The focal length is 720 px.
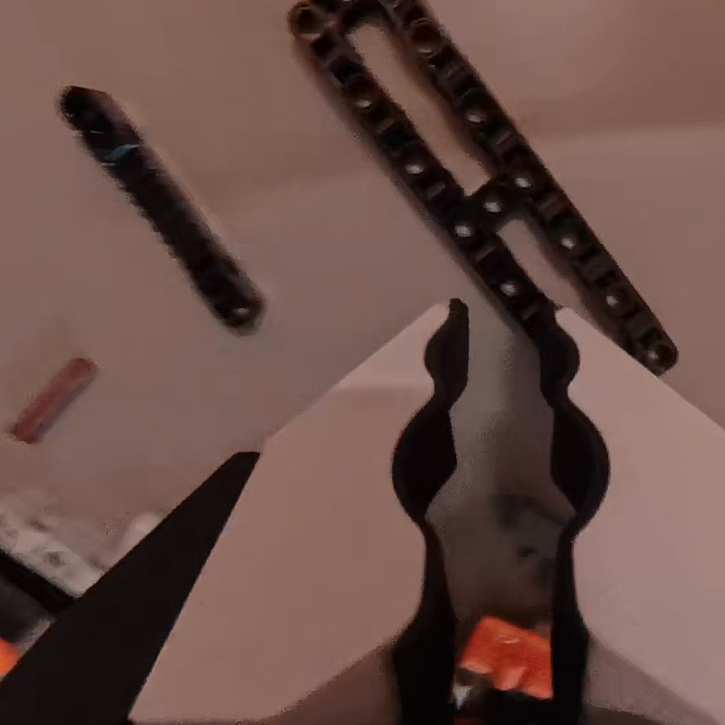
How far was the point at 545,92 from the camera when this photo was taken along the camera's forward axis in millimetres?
147

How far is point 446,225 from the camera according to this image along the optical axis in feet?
0.504

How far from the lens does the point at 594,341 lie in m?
0.112

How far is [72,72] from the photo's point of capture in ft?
0.539

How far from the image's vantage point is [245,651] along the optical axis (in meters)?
0.072
